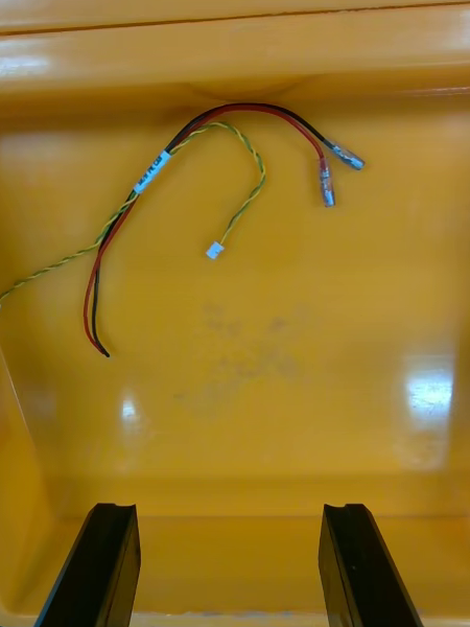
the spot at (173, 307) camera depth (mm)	225
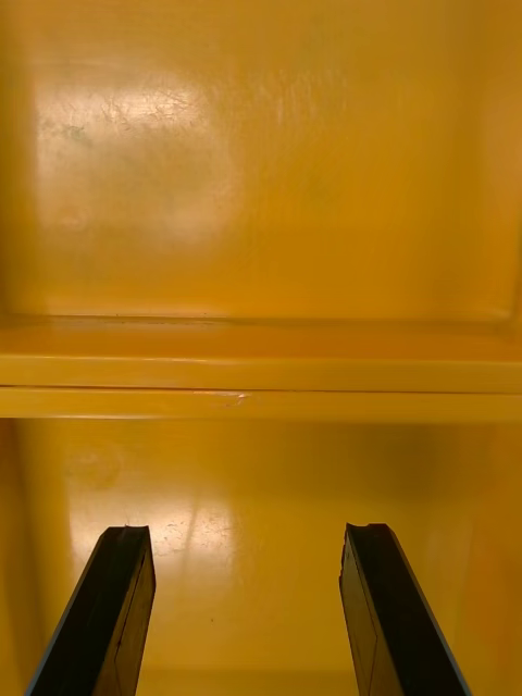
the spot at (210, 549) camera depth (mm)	289
